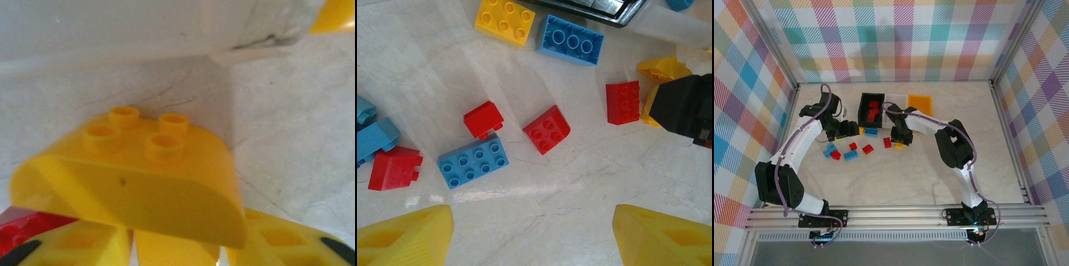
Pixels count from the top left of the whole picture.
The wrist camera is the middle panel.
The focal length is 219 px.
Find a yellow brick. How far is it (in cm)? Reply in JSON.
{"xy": [505, 21], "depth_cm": 19.0}
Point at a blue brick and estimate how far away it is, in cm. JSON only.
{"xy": [570, 39], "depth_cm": 21.9}
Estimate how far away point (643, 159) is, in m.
0.30
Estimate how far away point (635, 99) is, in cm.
25.1
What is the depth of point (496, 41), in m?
0.21
